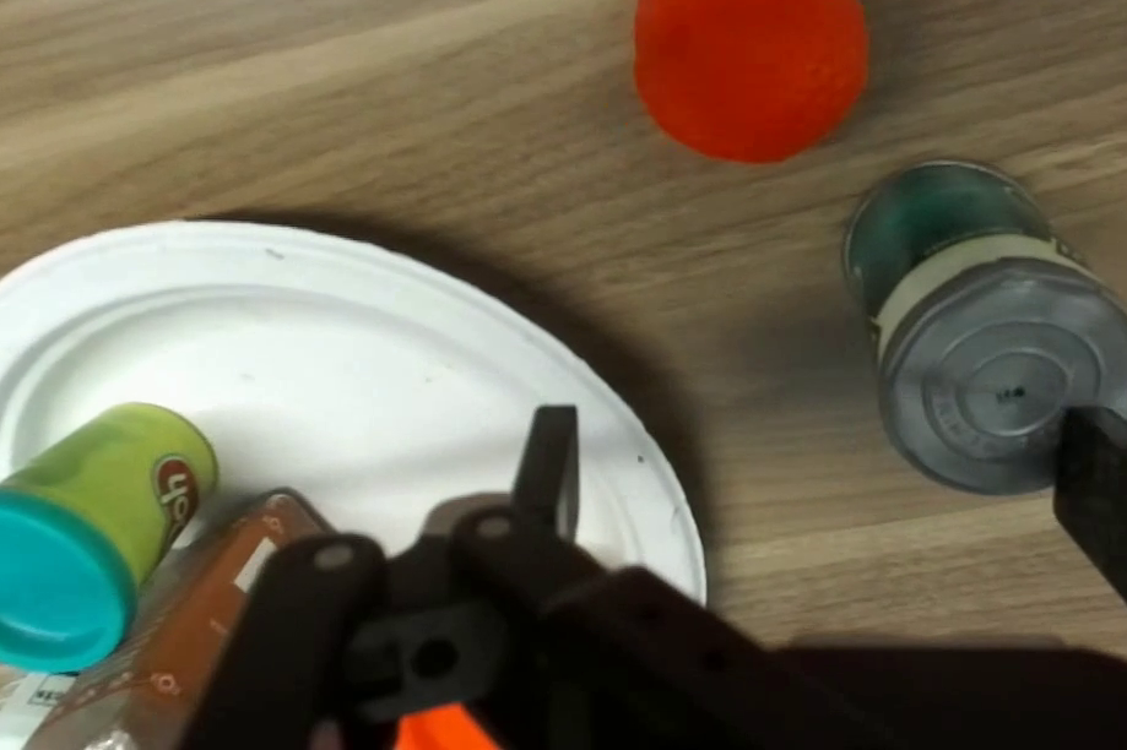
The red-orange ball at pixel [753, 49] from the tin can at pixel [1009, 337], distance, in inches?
2.5in
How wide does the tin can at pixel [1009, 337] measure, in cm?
4.1cm
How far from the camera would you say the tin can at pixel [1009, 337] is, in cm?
15.1cm
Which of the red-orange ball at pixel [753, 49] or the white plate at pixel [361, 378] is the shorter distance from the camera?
the red-orange ball
